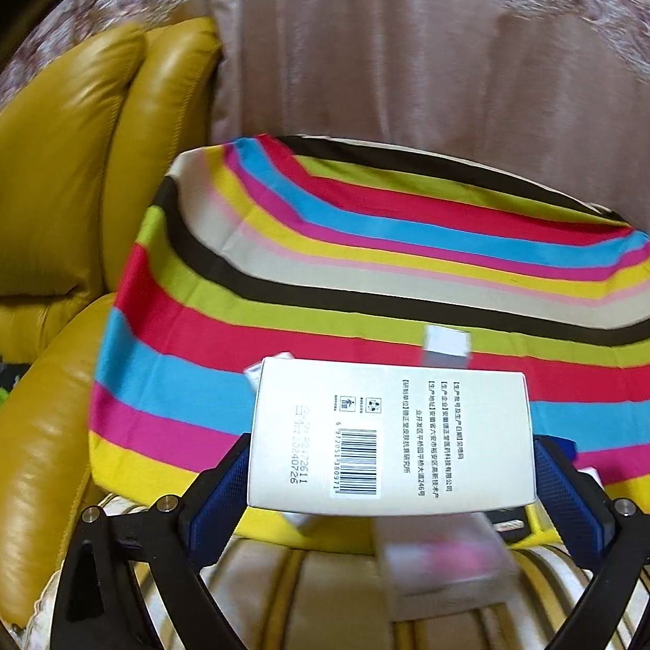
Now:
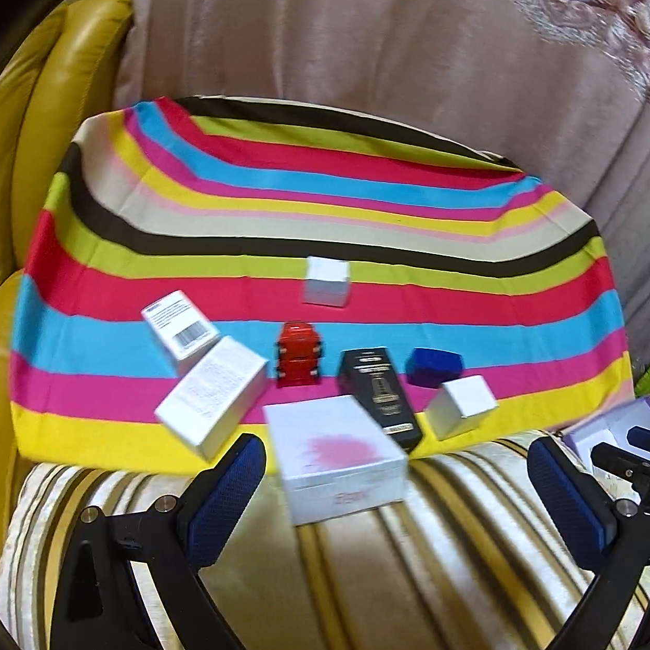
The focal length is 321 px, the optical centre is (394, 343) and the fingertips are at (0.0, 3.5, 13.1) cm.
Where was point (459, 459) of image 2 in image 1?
[561, 556]
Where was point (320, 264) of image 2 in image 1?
[439, 333]
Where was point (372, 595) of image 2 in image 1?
out of view
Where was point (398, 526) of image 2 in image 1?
[495, 628]
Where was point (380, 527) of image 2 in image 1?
[478, 628]
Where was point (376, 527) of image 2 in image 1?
[473, 628]
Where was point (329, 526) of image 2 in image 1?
[427, 624]
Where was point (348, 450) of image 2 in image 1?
[455, 550]
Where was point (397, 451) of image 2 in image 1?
[503, 550]
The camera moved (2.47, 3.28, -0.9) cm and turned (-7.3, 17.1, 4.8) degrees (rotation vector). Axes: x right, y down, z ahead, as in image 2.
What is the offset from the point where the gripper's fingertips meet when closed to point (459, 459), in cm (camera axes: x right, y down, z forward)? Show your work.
In image 1: (561, 556)
Lens distortion: too large to triangulate
Depth ≈ 22.5 cm
Right of the camera ≈ 4.8 cm
Down from the camera ≈ 8.6 cm
Offset = (right, down, depth) - fingertips = (4.8, 8.6, 22.5) - (0.0, 3.5, 13.1) = (4.8, 5.1, 9.4) cm
Between the fingers? no
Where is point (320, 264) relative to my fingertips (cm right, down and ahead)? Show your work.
In image 1: (439, 333)
Lens distortion: too large to triangulate
Depth ≈ 31.6 cm
Right of the camera ≈ -7.7 cm
Down from the camera ≈ -8.2 cm
Offset = (right, down, depth) - fingertips = (-7.7, -8.2, 31.6) - (0.0, 3.5, 13.1) = (-7.7, -11.7, 18.5) cm
Between the fingers? no
